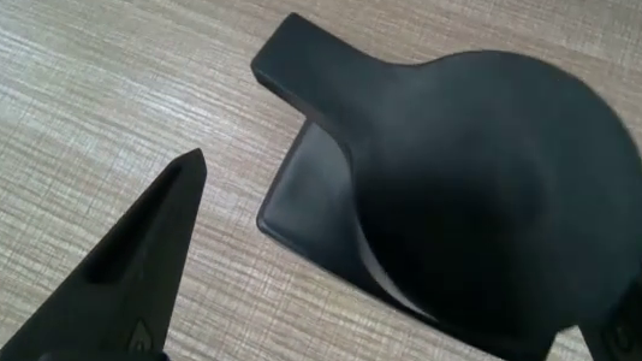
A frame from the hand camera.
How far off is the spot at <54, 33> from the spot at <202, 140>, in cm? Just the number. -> 10.6
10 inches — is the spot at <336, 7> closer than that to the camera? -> yes
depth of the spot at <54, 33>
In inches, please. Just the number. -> 8.4
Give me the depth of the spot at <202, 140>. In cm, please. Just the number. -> 19.8
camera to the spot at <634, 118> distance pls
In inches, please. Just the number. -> 7.7
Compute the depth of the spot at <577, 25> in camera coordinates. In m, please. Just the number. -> 0.207
